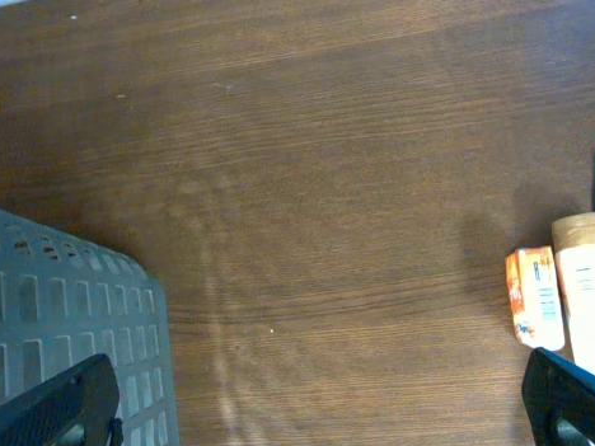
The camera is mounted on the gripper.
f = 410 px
- How far forward must the end effector still travel before its fingertips draw level with the grey perforated basket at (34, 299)? Round it.
- Roughly 11 cm.
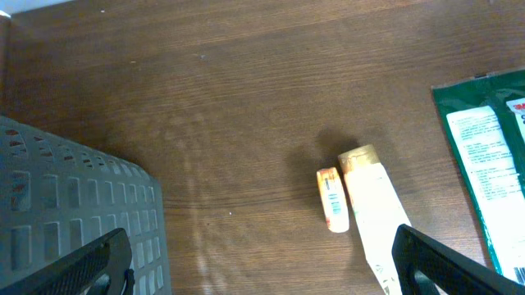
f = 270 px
- How far forward must the end effector still travel before its fingertips draw level with the grey slotted basket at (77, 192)? Round it.
- Roughly 11 cm.
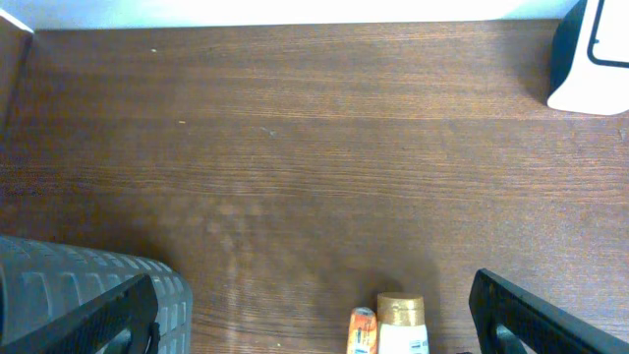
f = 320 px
- How far forward must the end effector still travel before its fingertips draw level with the grey perforated basket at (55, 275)? Round it.
- Roughly 6 cm.
